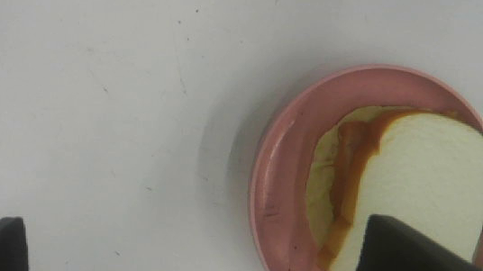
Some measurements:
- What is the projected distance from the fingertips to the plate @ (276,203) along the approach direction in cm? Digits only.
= 20.8
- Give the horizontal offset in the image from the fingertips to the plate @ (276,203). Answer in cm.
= right: 6.8
